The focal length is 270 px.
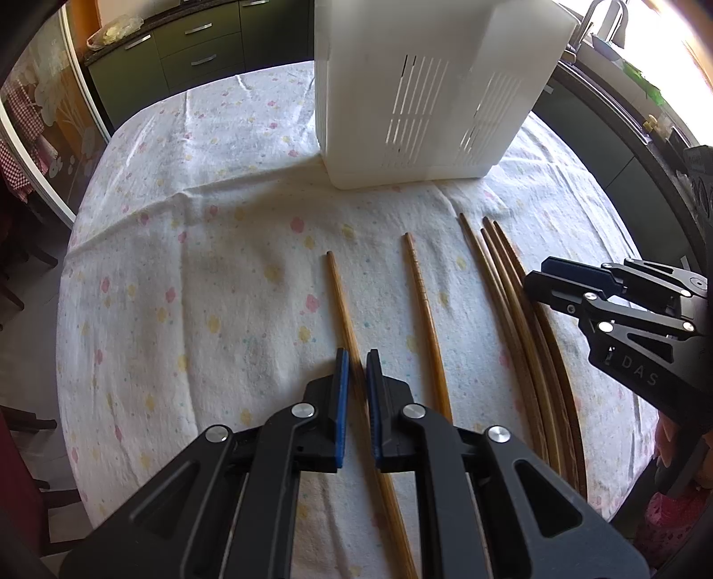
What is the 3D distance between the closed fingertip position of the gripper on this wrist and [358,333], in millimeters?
15

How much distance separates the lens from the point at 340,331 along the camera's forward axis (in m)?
0.14

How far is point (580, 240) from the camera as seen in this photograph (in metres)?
0.18

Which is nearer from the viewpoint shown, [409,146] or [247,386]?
[247,386]

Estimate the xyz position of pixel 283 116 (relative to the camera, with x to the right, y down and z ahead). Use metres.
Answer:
(-0.064, -0.158, 0.204)

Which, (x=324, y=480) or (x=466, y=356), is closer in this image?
(x=324, y=480)

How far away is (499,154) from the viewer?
16.4 cm

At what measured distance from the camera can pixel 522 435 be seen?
11.8cm

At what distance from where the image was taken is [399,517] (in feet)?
0.32

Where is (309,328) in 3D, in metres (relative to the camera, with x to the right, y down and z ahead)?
(-0.022, 0.018, 0.134)

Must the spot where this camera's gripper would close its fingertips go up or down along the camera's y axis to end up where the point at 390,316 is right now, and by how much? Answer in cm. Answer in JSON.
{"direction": "up", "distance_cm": 2.2}

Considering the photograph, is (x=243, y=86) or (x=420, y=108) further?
(x=243, y=86)

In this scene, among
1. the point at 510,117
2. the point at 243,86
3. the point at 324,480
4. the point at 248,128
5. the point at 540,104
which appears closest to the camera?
the point at 324,480

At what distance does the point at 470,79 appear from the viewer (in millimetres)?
101

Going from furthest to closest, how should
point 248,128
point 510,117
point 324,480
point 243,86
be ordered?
point 243,86 > point 248,128 > point 510,117 > point 324,480

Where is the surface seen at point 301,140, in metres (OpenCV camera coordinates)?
(-0.042, -0.120, 0.190)

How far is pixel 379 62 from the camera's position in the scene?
3.50 inches

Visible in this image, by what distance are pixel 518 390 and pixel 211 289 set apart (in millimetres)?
181

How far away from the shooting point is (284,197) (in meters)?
0.16

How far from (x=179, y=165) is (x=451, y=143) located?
204 millimetres

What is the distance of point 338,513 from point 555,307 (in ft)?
0.53

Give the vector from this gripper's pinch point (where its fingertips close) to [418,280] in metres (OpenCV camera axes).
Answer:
(0.035, -0.041, 0.017)

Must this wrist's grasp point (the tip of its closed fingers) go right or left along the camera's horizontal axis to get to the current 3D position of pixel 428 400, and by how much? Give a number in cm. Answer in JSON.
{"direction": "right", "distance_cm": 3.7}

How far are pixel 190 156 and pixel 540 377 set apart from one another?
0.980ft

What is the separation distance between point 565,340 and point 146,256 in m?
0.28

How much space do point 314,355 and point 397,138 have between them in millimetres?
125

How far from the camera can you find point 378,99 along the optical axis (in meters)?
0.11
